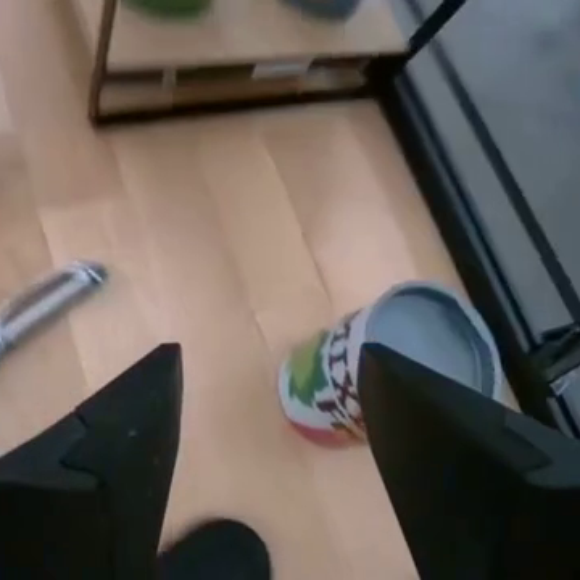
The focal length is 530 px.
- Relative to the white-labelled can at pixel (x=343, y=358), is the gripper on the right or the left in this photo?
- left
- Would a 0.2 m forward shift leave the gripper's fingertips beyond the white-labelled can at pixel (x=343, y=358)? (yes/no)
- yes
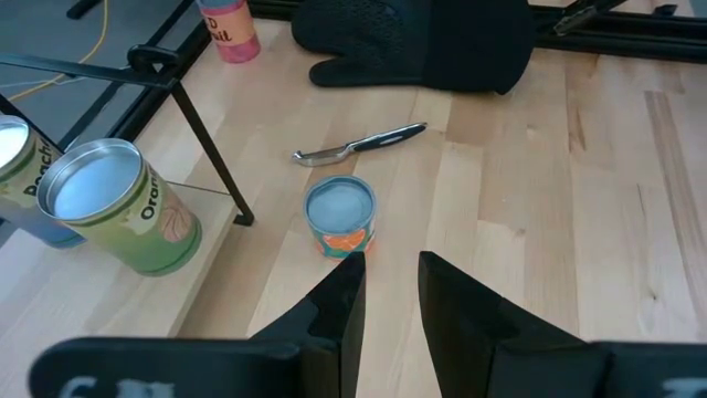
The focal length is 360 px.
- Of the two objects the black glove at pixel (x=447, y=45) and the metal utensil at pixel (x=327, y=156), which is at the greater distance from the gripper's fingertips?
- the black glove
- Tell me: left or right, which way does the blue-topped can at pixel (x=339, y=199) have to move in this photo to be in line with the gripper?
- right
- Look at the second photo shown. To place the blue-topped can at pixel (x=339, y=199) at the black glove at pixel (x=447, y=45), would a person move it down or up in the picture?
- up
